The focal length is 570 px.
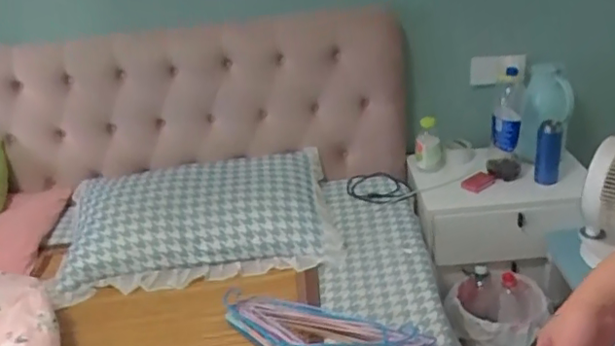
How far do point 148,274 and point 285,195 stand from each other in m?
0.424

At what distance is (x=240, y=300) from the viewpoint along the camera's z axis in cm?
129.7

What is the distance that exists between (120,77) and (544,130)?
1.207 metres

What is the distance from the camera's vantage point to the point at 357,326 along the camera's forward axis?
1.188 meters

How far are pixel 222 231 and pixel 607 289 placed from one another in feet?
3.652

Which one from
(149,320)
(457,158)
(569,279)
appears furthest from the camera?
(457,158)

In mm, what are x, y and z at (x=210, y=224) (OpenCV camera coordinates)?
(-265, 140, 1565)

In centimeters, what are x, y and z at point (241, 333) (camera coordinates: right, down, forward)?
(-14.9, 36.5, 129.6)

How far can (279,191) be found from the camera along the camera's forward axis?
162.4 cm

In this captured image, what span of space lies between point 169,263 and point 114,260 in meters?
0.143

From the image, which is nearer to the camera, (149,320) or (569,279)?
(149,320)

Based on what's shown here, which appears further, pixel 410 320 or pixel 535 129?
pixel 535 129

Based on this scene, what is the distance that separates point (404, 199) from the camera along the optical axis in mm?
1718

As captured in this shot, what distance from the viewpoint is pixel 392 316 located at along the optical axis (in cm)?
127.5

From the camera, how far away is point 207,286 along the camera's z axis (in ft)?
4.844

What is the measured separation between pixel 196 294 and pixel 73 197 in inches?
29.23

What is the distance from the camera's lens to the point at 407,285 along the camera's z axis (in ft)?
4.417

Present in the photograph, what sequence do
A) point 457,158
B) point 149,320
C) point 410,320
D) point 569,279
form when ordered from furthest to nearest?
1. point 457,158
2. point 569,279
3. point 149,320
4. point 410,320

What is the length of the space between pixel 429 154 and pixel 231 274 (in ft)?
2.222

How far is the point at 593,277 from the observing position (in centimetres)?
58.0

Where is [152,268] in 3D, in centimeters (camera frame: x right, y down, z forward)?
(-40.7, 25.1, 149.9)

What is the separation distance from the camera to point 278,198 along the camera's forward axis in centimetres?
160.6

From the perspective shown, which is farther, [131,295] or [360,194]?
[360,194]
